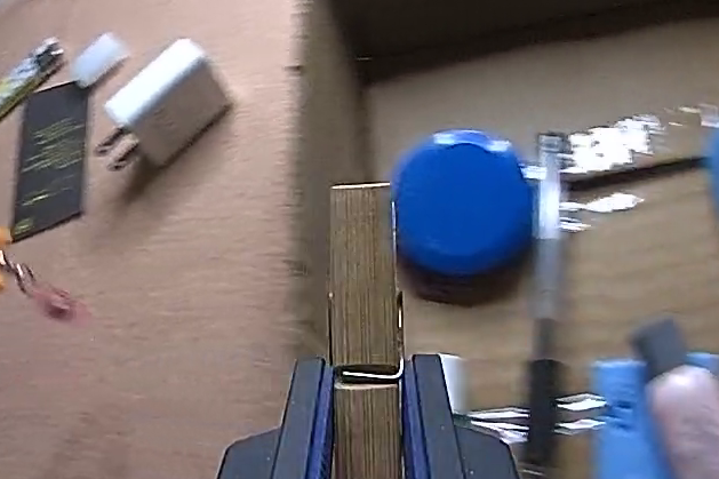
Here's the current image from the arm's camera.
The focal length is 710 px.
Question: Sweeping your gaze up the frame from its lower edge, which would you notice first, the wooden clothespin or the blue round lid?
Answer: The wooden clothespin

Question: Plotting raw top-origin pixel (x, y) centers on a standard y-up chart, which point sits nearer the chart's bottom, the blue round lid or the white charger?
Answer: The white charger

Question: Suppose a caption reads 'the pink tube appears on the right side of the white charger'. Is the caption correct?
Answer: Yes

Question: Suppose the lens is sharp at the distance of the pink tube. Is the small white block near x=101, y=62 blurry from being in front of the focus or behind the focus?
Answer: Behind the focus

Question: A curtain drawn across the picture starting from the left side would cover which first, the white charger or the pink tube?
Answer: The white charger

Question: If the camera image were flipped horizontally, on which side of the wooden clothespin would the striped flat pack appear, right or left?
Answer: Right

